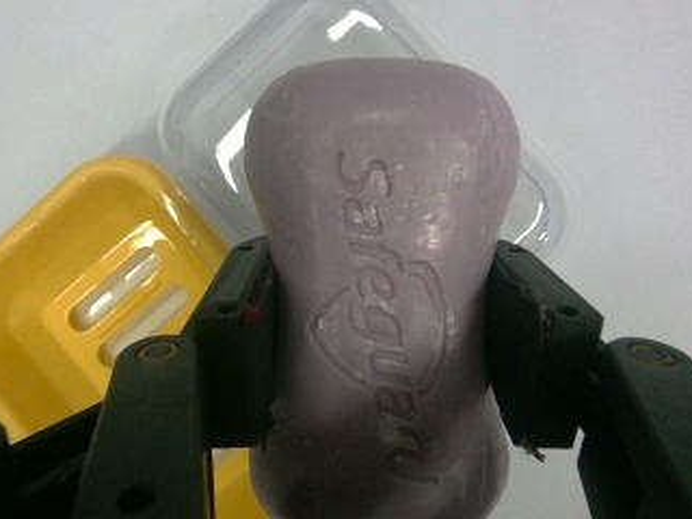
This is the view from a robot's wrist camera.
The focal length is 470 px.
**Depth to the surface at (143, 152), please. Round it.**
0.18 meters

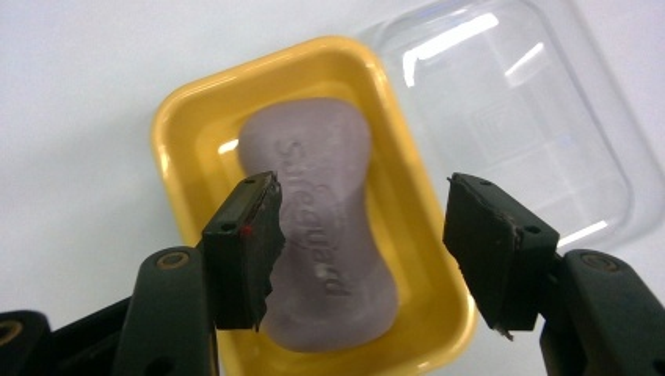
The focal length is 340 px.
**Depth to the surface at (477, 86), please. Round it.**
0.16 meters

